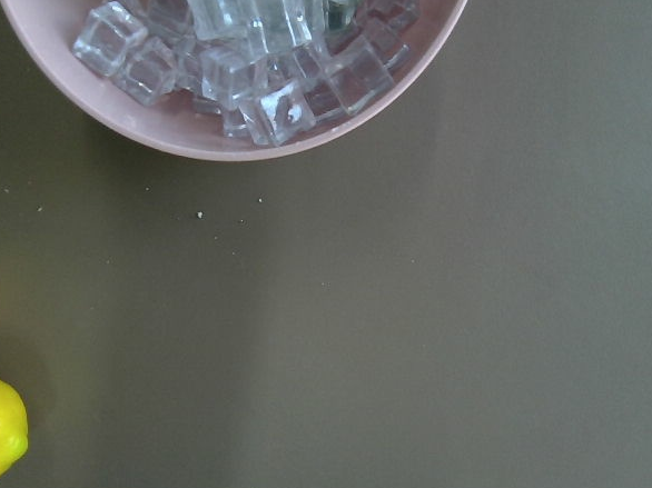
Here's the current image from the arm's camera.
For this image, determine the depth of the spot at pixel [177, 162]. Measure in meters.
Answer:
0.306 meters.
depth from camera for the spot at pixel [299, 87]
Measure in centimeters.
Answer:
22.4 centimeters.
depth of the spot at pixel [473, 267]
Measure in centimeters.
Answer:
30.4 centimeters.
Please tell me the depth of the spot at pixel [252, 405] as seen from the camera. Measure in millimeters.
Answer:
324 millimeters.
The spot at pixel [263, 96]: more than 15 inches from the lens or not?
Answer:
No.
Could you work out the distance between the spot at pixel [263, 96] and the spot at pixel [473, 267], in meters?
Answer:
0.162 meters.
